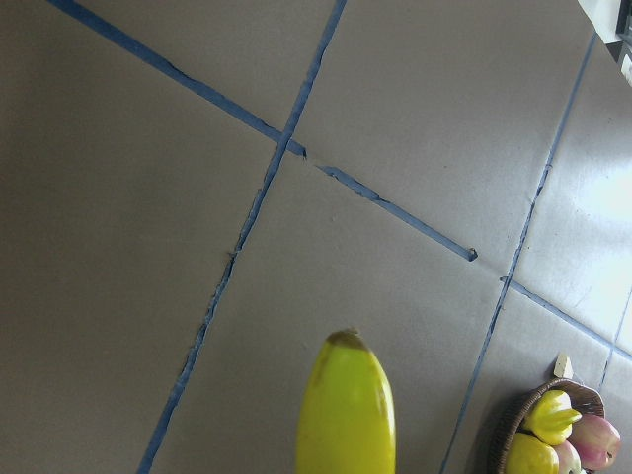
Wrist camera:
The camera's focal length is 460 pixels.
Suppose I mirror this picture across its horizontal axis. Would the pink apple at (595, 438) then appear on the left or right? Format: JSON
Answer: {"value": "right"}
Suppose the picture is rotated 270 degrees clockwise. Is the starfruit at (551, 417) then in the bottom or top half? Format: JSON
Answer: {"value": "top"}
